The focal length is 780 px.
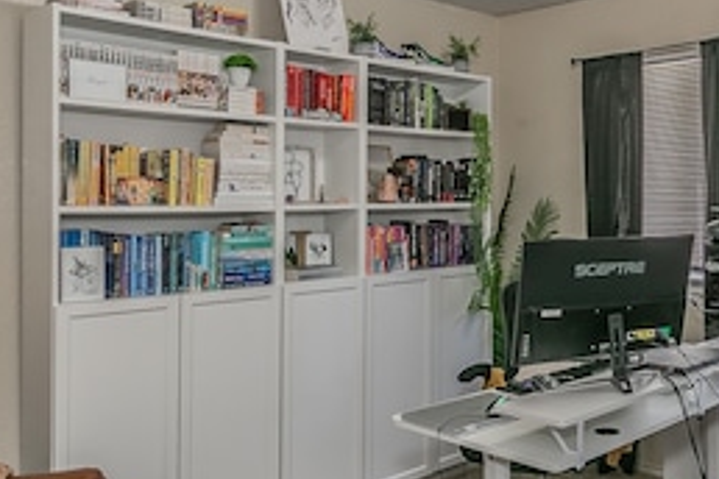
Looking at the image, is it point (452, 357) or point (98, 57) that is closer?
point (98, 57)

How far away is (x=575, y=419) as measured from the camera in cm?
199

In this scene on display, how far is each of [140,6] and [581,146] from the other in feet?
7.49

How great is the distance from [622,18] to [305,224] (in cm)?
197

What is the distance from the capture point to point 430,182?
409 centimetres

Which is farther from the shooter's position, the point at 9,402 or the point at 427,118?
the point at 427,118

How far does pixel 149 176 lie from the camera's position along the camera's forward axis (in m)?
3.28

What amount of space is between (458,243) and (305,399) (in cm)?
115

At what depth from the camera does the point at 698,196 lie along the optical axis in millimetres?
3613

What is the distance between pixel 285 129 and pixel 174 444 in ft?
4.61

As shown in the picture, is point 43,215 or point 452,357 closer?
point 43,215

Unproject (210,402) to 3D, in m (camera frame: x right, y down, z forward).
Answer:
(-0.54, 0.63, 3.32)

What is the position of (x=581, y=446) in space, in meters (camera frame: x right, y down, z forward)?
(0.60, 0.56, 2.04)

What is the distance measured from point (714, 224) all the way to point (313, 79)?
1878 mm

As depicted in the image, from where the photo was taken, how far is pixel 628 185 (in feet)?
12.8

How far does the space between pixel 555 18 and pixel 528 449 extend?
2973 millimetres

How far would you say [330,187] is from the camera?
3853 millimetres

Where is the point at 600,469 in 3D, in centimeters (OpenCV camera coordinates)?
(129, 122, 402)

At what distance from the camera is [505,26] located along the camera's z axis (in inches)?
182

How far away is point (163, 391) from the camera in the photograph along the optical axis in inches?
127

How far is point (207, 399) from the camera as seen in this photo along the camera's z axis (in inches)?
130
